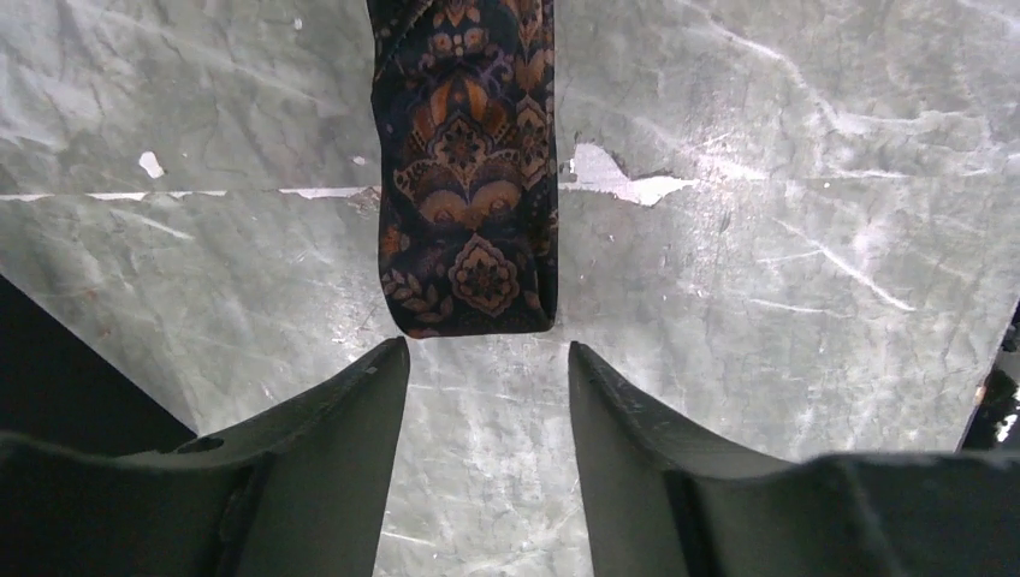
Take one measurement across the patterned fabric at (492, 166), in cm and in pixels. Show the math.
Physical size ≈ 4.0 cm
Endpoints: (383, 169), (556, 165)
Size in the image = √((556 − 383)² + (169 − 165)²) = 173 px
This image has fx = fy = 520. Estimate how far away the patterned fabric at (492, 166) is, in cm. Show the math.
Depth = focal length × physical size / size in the image = 520 × 4.0 / 173 = 12.0 cm
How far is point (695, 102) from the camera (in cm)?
13.5
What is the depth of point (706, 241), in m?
0.150
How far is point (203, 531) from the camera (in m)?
0.053
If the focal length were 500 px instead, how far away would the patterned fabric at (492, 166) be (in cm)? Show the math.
Depth = focal length × physical size / size in the image = 500 × 4.0 / 173 = 11.6 cm
